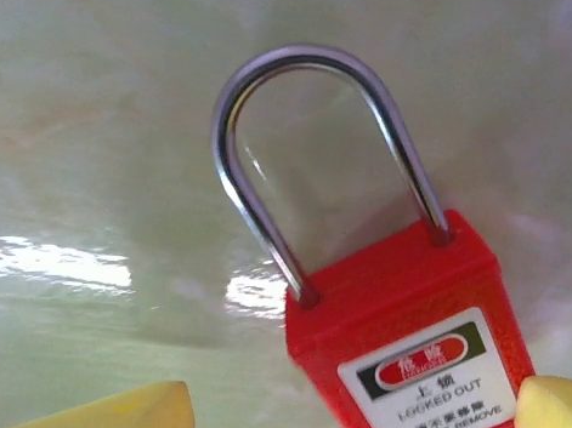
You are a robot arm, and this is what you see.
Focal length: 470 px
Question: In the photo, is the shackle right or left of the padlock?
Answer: left

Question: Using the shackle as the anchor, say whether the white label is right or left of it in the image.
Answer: right

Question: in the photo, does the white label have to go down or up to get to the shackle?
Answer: up

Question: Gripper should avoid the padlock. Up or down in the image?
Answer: down

